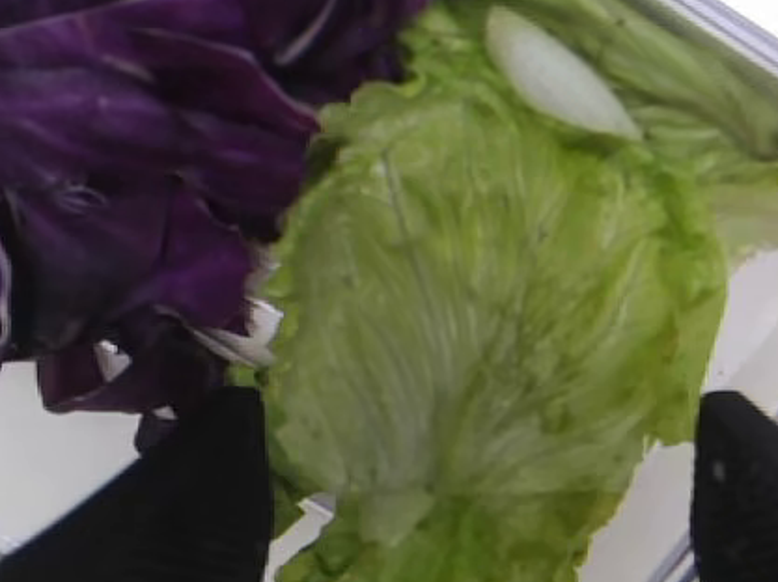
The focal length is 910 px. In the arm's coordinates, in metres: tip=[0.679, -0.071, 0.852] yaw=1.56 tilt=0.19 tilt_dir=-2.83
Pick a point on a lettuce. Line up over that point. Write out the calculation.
Lettuce: at (487, 351)
Where the gripper would land: (492, 361)
Error right in the image ≈ -0.001 m
Error up in the image ≈ 0.002 m
Image right, in the arm's axes = (cos(yaw), sin(yaw)) = (cos(1.56), sin(1.56)) = (0.011, 1.000)
Image up, in the arm's axes = (-sin(yaw), cos(yaw)) = (-1.000, 0.011)
Move = error right × image right + error up × image up = -0.001 × (0.011, 1.000) + 0.002 × (-1.000, 0.011) = (-0.002, -0.001) m
Goal = tip + move = (0.679, -0.071) + (-0.002, -0.001) = (0.677, -0.072) m
Distance to move = √((-0.002)² + (-0.001)²) = 0.002 m
Lined up before moving (within 0.02 m)? 0.002 < 0.02, so yes
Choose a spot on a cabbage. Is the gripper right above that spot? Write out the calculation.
Cabbage: at (88, 69)
Where the gripper would land: (492, 361)
Error right in the image ≈ -0.066 m
Error up in the image ≈ 0.048 m
Image right, in the arm's axes = (cos(yaw), sin(yaw)) = (cos(1.56), sin(1.56)) = (0.011, 1.000)
Image up, in the arm's axes = (-sin(yaw), cos(yaw)) = (-1.000, 0.011)
Move = error right × image right + error up × image up = -0.066 × (0.011, 1.000) + 0.048 × (-1.000, 0.011) = (-0.049, -0.065) m
Goal = tip + move = (0.679, -0.071) + (-0.049, -0.065) = (0.630, -0.136) m
Distance to move = √((-0.049)² + (-0.065)²) = 0.081 m
Lined up (within 0.02 m)? 0.081 ≥ 0.02, so no
